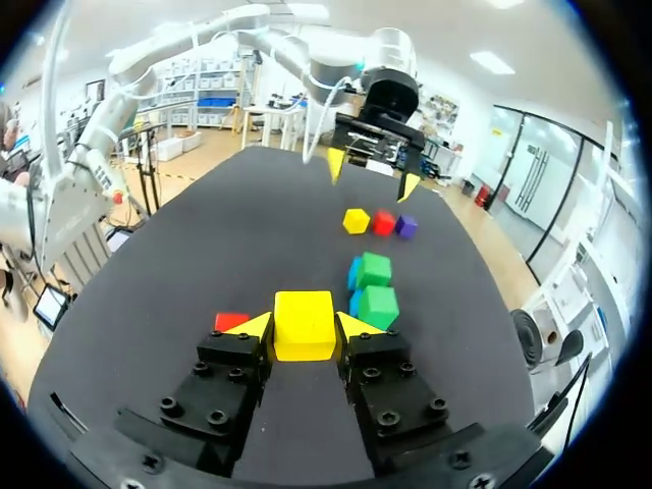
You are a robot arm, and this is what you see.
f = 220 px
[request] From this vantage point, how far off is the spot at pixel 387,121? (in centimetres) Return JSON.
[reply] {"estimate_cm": 25.5}
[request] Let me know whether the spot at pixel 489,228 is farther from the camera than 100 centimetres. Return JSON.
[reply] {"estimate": true}
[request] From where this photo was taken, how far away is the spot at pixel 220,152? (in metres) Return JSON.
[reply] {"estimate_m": 2.769}
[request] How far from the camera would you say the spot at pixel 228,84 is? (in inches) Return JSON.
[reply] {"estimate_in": 131.1}
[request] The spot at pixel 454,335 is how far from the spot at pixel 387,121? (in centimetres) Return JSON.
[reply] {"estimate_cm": 30.6}
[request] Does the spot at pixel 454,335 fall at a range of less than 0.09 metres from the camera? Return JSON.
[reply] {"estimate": false}
